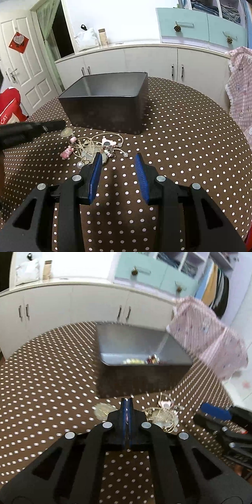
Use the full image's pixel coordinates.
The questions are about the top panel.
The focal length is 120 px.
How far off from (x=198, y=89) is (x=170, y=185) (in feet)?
2.912

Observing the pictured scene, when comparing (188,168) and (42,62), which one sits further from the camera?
(42,62)

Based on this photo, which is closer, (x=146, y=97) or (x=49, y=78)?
(x=146, y=97)

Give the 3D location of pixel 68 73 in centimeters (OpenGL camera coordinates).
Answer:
(-55.7, 52.4, -101.2)

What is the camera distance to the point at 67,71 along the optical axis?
997mm

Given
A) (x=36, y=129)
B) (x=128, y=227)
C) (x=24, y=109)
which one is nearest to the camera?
(x=128, y=227)

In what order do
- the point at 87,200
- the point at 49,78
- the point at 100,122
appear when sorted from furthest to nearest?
the point at 49,78 > the point at 100,122 > the point at 87,200

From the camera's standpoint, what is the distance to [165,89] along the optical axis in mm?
280

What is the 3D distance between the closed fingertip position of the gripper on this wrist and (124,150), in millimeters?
39

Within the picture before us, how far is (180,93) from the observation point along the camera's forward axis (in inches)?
10.10

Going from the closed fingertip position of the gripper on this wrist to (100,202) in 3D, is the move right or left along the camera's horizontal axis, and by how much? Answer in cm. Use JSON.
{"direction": "left", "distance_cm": 2.0}

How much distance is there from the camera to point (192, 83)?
725mm

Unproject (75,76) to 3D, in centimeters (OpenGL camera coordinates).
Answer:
(-48.2, 48.1, -101.8)

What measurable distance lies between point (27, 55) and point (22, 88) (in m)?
0.557

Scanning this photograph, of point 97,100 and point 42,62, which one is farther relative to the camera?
point 42,62

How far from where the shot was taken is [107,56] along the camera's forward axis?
0.801 m

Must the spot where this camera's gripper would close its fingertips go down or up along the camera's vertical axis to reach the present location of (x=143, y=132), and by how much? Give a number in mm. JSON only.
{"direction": "up", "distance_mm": 28}

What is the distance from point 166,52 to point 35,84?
6.126 feet

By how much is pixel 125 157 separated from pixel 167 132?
75mm

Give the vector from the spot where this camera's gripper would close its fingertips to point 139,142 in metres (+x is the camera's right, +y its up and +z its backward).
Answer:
(0.028, 0.013, -0.045)

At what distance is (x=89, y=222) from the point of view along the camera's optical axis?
9.7 centimetres

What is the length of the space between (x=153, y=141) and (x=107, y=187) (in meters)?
0.090

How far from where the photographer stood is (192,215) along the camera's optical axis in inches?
1.84

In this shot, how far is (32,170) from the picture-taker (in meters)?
0.152

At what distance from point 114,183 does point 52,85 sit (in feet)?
7.538

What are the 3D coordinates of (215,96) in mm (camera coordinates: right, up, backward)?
(680, 220, -703)

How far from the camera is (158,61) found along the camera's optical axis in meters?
0.716
